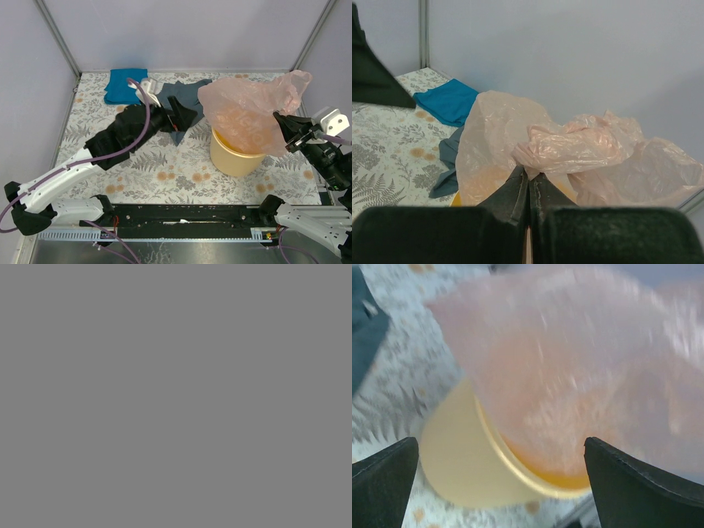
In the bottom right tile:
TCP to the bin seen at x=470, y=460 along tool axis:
0.092 meters.
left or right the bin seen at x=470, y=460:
Left.
